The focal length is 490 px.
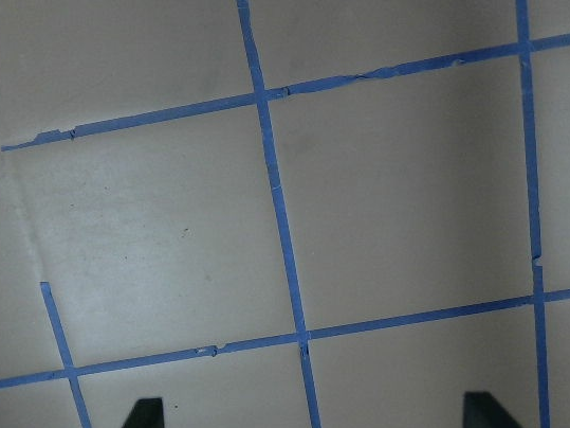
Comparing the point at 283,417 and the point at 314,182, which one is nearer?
the point at 314,182

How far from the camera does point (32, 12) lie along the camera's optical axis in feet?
1.44

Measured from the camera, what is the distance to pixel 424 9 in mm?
439

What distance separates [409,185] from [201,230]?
0.20 m

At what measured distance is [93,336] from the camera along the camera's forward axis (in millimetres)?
501

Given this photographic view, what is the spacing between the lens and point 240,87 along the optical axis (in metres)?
0.45

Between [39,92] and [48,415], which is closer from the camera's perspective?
[39,92]

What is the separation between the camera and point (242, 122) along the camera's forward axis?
0.46 metres

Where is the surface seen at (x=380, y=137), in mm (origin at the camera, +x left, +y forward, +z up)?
(-88, 462, 71)

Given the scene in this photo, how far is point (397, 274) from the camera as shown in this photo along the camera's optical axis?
0.49 meters

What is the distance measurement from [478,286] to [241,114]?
287 millimetres

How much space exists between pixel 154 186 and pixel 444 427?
39.4 cm

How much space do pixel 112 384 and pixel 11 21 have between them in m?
0.37

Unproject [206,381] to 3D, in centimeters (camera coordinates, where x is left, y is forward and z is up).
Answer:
(8.3, 51.3, -17.7)

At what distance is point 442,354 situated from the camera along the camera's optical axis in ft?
1.66

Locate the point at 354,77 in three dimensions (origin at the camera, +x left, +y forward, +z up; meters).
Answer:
(-0.063, 0.451, 0.123)

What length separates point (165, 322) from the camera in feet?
1.64

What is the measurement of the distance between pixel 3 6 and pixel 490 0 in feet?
1.41

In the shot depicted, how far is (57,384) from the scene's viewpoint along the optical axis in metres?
0.51

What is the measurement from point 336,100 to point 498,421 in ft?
1.20

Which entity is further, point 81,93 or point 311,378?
point 311,378
